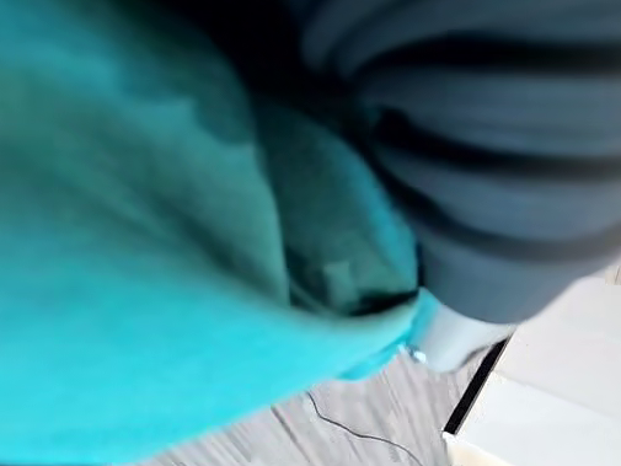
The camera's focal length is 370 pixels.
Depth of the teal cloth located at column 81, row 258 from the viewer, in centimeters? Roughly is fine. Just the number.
5
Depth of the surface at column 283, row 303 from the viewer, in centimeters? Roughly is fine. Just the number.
7
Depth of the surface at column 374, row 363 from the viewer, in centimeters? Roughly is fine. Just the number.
10
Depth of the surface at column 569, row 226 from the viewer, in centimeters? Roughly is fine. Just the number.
8
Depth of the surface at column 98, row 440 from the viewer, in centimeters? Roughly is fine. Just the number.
6
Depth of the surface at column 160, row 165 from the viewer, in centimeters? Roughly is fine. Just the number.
6
